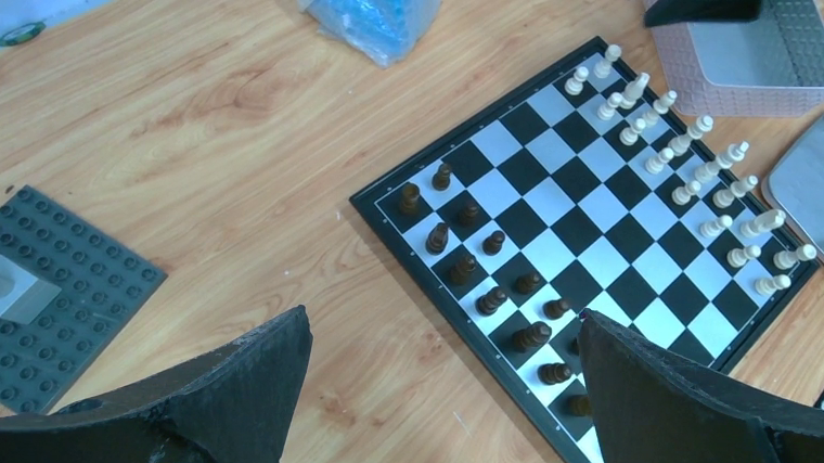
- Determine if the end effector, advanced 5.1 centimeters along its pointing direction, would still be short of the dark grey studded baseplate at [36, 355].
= yes
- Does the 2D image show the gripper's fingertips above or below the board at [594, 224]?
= below
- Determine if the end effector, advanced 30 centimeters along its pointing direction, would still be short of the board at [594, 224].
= no
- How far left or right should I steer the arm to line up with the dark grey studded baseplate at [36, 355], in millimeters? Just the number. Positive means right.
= -289
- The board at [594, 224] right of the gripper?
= yes
